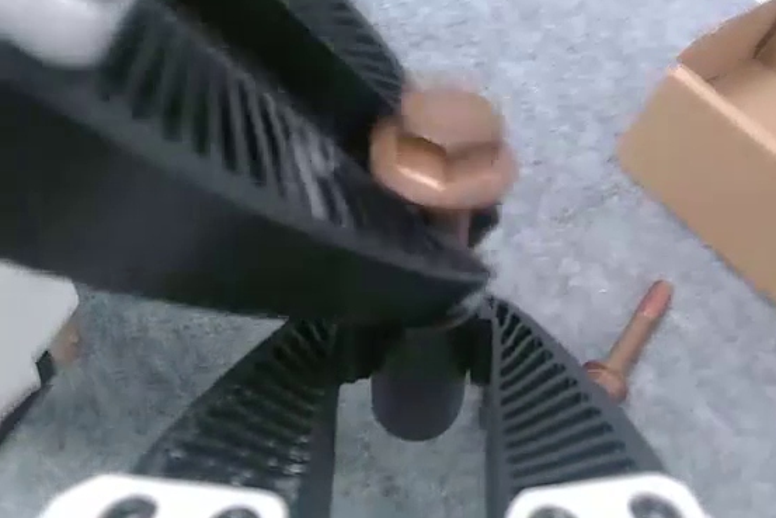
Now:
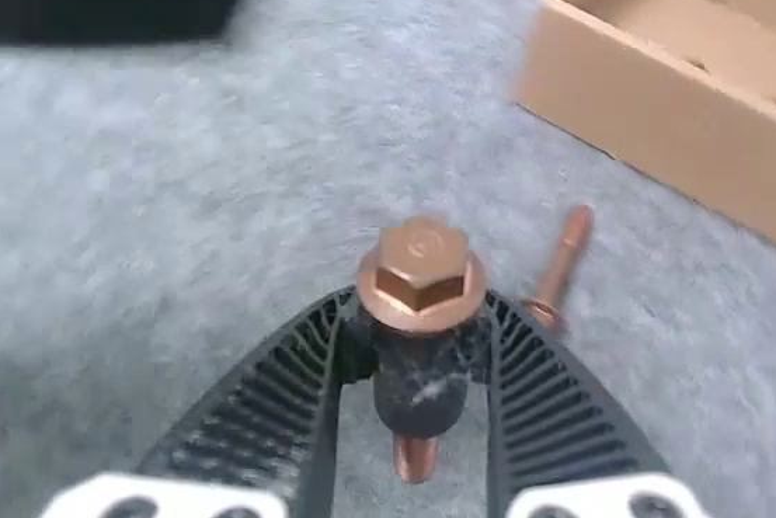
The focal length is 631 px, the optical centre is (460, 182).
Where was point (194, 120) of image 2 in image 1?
hidden
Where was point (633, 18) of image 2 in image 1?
[746, 106]
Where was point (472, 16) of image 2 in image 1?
[587, 65]
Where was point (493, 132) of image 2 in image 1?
[589, 186]
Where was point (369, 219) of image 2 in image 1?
hidden
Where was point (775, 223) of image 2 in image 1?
out of view
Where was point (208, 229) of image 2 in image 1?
hidden
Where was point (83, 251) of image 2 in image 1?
hidden
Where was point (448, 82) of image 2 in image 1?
[554, 124]
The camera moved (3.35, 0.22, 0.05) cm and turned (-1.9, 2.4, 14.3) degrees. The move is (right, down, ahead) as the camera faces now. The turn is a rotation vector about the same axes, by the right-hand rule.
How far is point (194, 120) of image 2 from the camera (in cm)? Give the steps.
Match in image 1: hidden, so can't triangulate
Estimated depth ≈ 30.6 cm
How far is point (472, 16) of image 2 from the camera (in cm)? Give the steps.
Match in image 1: (587, 65)
Lens distortion: small
With the camera's turn undone = (587, 65) rotated by (1.9, -2.4, -14.3) degrees = (525, 20)
Shift in x = 525 - 472 = 53 px
Pixels from centre = 525 - 460 = 65 px
Depth = (focal length · move right - pixels from centre · move ahead) / shift = (631 · 3.35 - 65 · 0.05) / 53 = (2113.85 - 3.25) / 53 = 2110.6 / 53 = 39.8 cm
